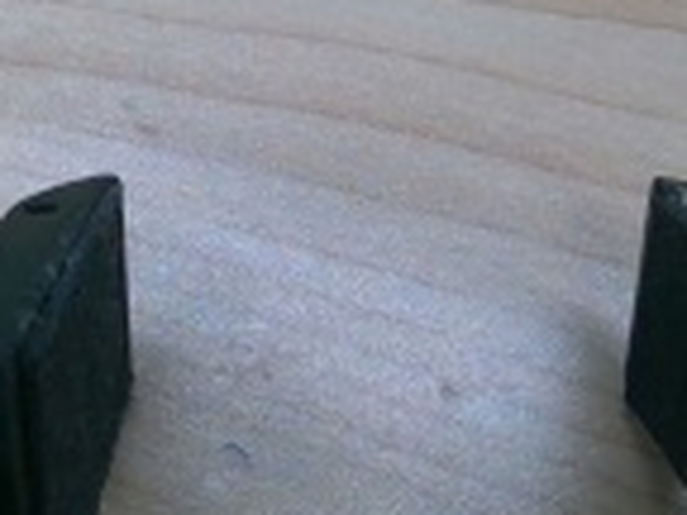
From the look of it, the surface at x=26, y=231 is 84 millimetres from the camera.
The estimated distance from the surface at x=512, y=507 to the surface at x=622, y=422 is 16 millimetres.
Measured in 3D, the distance from the surface at x=636, y=45 to the surface at x=159, y=379 is 75 millimetres.
The direct distance between the surface at x=26, y=231 and the surface at x=675, y=345 works out to 55 millimetres.
The distance between the lens and the surface at x=159, y=379 is 113 millimetres.
From the look of it, the surface at x=407, y=450 is 110 millimetres from the camera.
